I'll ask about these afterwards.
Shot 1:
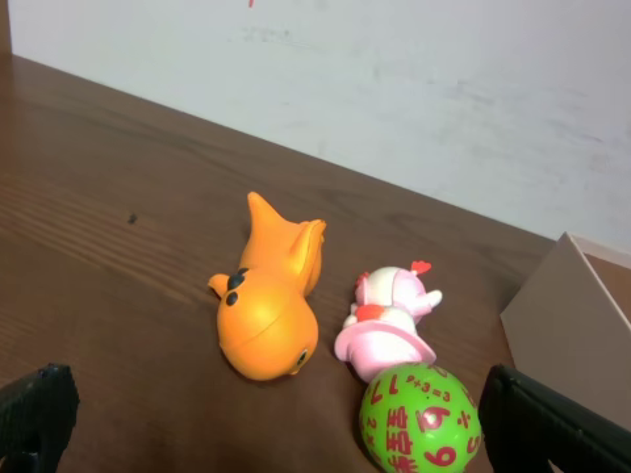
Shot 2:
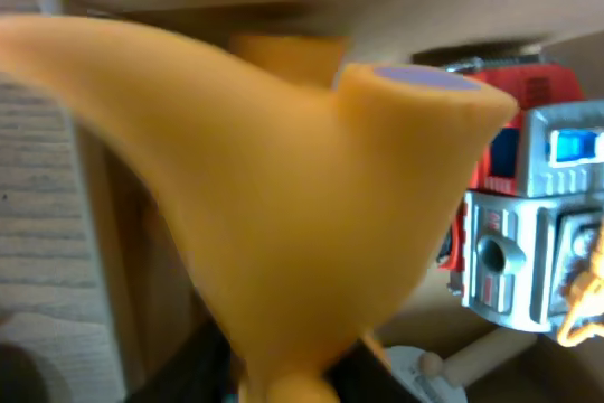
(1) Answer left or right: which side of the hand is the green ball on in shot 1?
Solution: right
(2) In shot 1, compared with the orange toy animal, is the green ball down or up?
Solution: down
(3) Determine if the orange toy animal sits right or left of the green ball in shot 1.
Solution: left
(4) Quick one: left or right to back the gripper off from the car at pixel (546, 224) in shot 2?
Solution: left
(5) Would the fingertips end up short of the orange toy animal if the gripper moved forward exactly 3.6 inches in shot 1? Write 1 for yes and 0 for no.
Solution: 1
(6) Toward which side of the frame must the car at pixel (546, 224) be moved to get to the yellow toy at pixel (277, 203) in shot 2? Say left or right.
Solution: left
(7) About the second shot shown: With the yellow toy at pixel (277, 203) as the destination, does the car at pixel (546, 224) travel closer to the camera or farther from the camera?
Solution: closer
